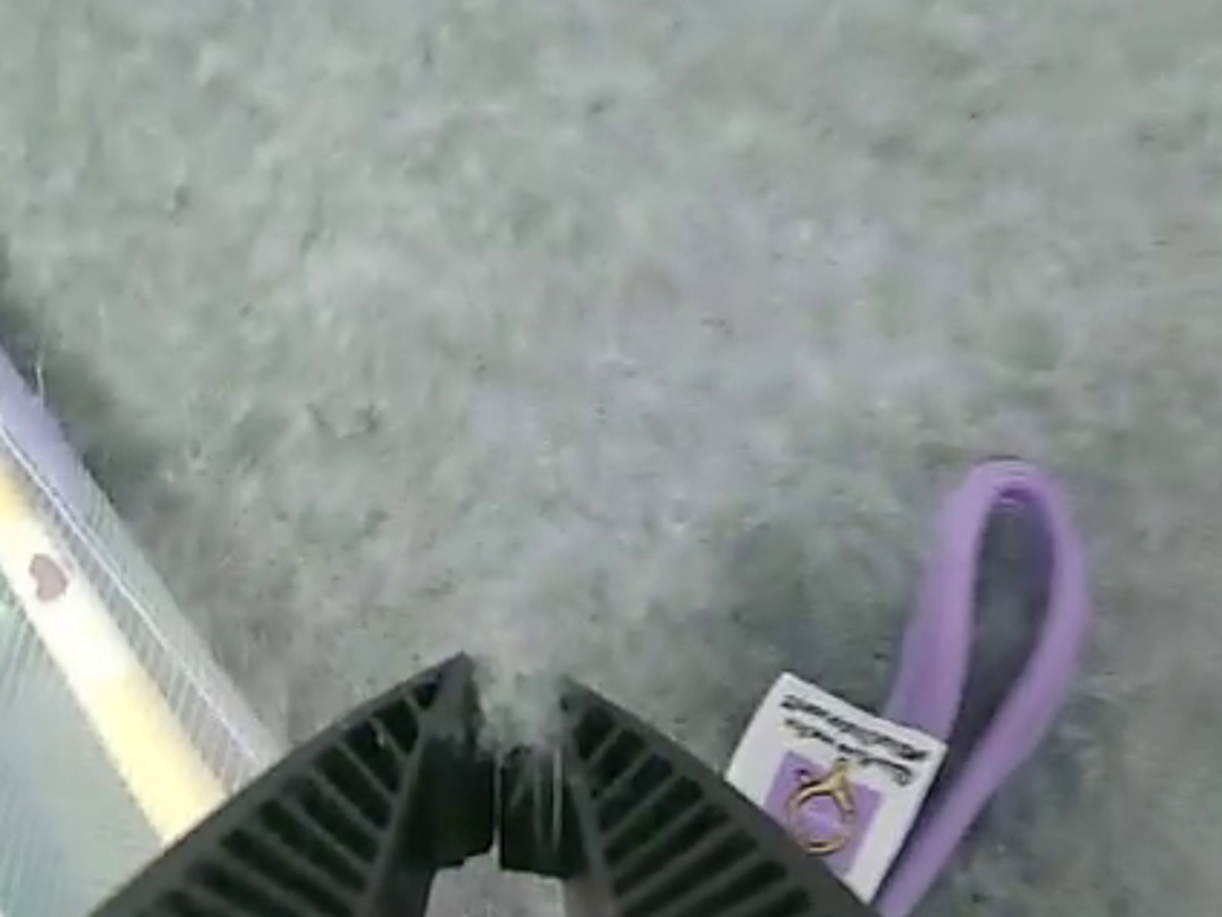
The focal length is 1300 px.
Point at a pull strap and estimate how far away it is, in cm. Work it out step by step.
Pixel: (992, 739)
Edge pixels: (921, 898), (1041, 474)
Size in pixels = sqrt((1041 - 921)**2 + (898 - 474)**2) = 441 px
Actual size ~ 7.8 cm
Distance from the camera = focal length * actual size / size in pixels = 1300 * 7.8 / 441 = 23.0 cm
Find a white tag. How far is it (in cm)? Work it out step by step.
Pixel: (840, 774)
Edge pixels: (742, 739), (909, 823)
Size in pixels = sqrt((909 - 742)**2 + (823 - 739)**2) = 187 px
Actual size ~ 2.9 cm
Distance from the camera = focal length * actual size / size in pixels = 1300 * 2.9 / 187 = 20.2 cm
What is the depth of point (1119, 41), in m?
0.278
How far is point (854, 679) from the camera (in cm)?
21.8
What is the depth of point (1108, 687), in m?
0.219
